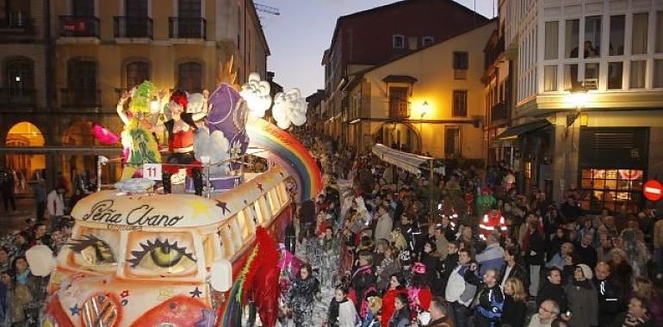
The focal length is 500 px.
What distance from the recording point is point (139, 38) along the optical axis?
2469 cm

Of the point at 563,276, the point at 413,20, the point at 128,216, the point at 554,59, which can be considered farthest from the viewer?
the point at 413,20

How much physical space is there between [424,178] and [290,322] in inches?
382

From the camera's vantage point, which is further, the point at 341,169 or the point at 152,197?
the point at 341,169

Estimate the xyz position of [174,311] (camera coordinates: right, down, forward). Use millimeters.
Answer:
(-1793, 1695, 5656)

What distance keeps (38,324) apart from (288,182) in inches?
292

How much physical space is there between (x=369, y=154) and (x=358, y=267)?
24.6 m

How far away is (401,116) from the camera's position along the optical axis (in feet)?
113

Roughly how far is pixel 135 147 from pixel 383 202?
6451 millimetres

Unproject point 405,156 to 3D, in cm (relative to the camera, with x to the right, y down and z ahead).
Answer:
(272, -27, 1831)

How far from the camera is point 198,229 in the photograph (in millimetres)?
6191

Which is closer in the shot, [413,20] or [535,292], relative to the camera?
[535,292]

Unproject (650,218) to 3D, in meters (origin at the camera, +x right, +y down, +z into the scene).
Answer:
(7.43, 1.27, 11.55)

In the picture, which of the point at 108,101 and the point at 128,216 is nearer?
the point at 128,216

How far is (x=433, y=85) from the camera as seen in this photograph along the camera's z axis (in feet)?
112

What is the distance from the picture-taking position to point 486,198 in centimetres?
1301

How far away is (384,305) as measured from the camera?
23.4 feet

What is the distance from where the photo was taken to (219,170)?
8703 mm

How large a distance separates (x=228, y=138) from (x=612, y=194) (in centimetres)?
1339

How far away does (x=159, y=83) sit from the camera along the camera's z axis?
992 inches

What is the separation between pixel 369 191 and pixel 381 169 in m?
6.22

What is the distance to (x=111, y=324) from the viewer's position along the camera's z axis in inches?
221

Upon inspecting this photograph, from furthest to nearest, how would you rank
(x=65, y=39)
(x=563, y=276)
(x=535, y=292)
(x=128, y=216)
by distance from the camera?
(x=65, y=39) > (x=535, y=292) > (x=563, y=276) > (x=128, y=216)
